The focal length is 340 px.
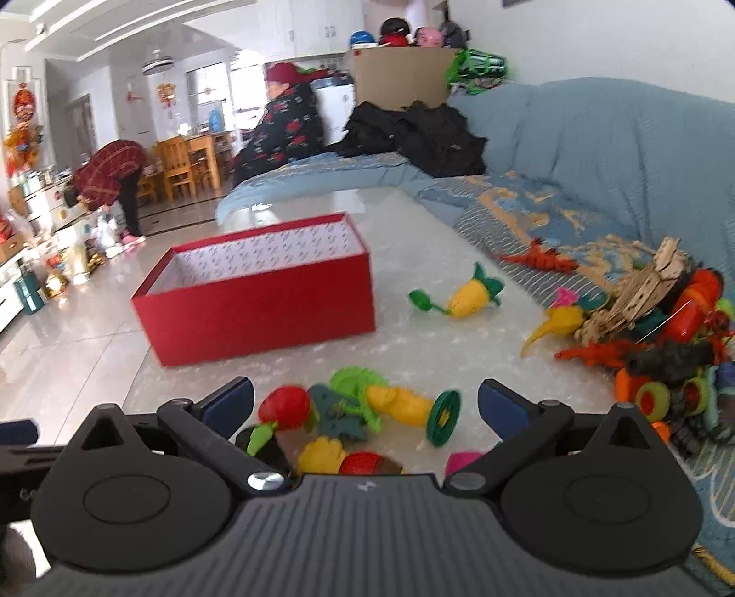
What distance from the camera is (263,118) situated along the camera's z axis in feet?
5.754

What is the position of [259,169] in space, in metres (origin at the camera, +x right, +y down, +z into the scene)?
(-0.641, -0.766, 1.838)

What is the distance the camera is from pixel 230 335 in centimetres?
39.9

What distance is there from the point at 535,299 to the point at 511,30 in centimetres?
184.1

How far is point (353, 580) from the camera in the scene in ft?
0.111

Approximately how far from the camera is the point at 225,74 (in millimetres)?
3858

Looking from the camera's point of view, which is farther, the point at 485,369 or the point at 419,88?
the point at 419,88

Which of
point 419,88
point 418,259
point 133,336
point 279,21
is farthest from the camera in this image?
point 279,21

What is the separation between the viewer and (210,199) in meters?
3.448

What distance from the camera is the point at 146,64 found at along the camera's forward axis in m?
2.995

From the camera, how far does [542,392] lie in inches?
12.70

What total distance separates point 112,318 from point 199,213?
1891 millimetres

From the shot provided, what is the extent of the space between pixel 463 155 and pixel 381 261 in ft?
3.600

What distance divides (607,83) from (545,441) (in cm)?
129.2

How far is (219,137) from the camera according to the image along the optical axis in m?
4.052

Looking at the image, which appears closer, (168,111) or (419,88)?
(419,88)

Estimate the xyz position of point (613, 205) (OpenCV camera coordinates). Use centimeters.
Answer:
(70.8, -27.4, 78.5)

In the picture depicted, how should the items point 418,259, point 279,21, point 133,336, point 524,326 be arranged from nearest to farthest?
point 524,326
point 418,259
point 133,336
point 279,21

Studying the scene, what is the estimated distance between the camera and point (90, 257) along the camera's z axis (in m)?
1.991

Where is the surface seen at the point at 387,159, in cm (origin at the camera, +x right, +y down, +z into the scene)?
(8.9, -70.0, 160.7)

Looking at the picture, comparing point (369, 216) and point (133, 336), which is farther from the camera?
point (133, 336)

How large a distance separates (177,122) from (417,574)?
561.0 centimetres

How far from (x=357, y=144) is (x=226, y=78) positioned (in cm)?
373.5
